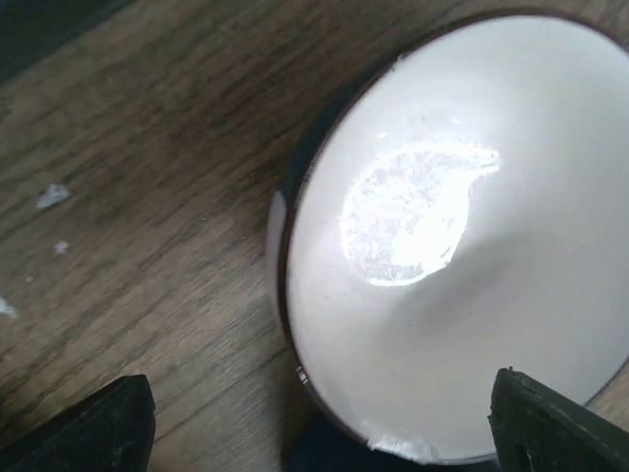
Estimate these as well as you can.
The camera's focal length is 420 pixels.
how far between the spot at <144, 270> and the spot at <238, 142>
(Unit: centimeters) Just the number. 5.4
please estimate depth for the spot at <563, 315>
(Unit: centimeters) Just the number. 13.1
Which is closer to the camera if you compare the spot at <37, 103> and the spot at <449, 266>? spot at <37, 103>
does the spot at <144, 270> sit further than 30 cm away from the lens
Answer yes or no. no
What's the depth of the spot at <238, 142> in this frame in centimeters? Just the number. 14.0
